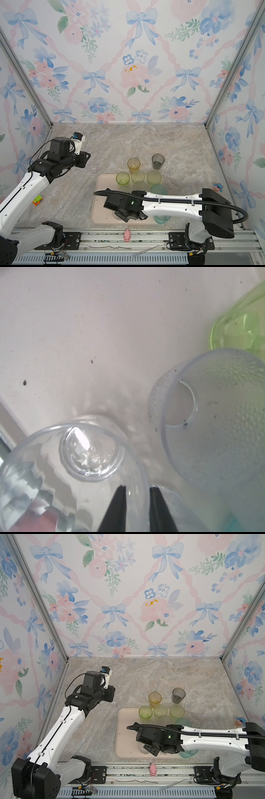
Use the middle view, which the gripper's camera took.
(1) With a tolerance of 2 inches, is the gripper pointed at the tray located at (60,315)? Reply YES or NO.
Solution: NO
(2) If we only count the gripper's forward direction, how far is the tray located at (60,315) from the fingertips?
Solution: It's 10.0 centimeters.
